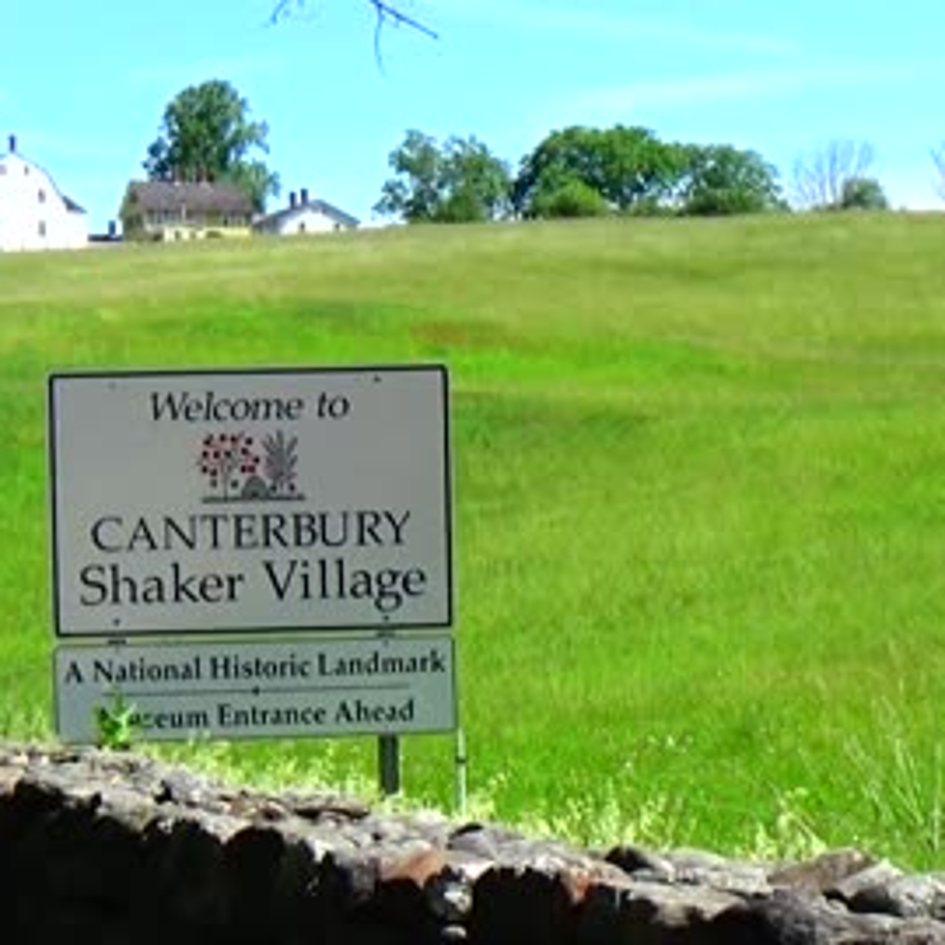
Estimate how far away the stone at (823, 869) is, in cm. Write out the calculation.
Edges: (773, 886), (873, 856)
Physical size ≈ 16.8 cm
Size in pixels = √((873 - 773)² + (886 - 856)²) = 104 px
Focal length ≈ 2670 px
Depth = focal length · physical size / size in pixels = 2670 · 16.8 / 104 = 431.3 cm
